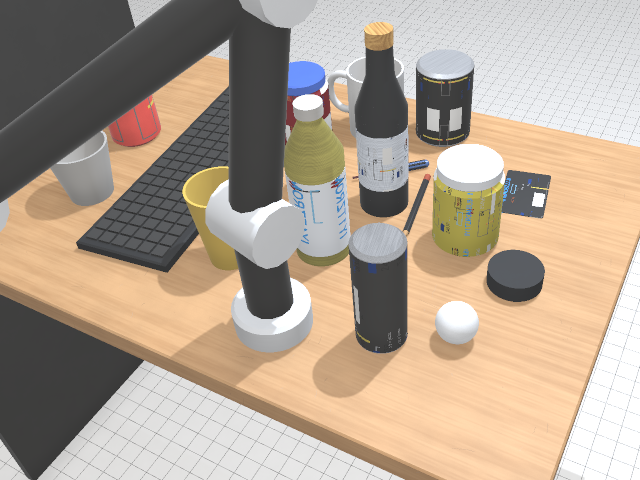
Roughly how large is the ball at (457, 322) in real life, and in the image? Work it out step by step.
True size ≈ 4.1 cm
Endpoints: (435, 322), (478, 322)
Apparent size = 478 - 435 = 43 px
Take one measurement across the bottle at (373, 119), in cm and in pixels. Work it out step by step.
True size ≈ 5.7 cm
Endpoints: (355, 119), (407, 119)
Apparent size = 407 - 355 = 52 px
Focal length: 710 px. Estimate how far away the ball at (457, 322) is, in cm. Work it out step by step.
Depth = focal length * true size / apparent size = 710 * 4.1 / 43 = 67.7 cm
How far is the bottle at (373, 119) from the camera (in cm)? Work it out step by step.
Depth = focal length * true size / apparent size = 710 * 5.7 / 52 = 77.8 cm
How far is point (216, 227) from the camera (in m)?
0.65
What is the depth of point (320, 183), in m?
0.73
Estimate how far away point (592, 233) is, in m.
0.81
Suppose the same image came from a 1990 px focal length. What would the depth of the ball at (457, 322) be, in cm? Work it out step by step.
Depth = focal length * true size / apparent size = 1990 * 4.1 / 43 = 189.7 cm
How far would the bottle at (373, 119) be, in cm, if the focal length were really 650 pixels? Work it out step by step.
Depth = focal length * true size / apparent size = 650 * 5.7 / 52 = 71.2 cm
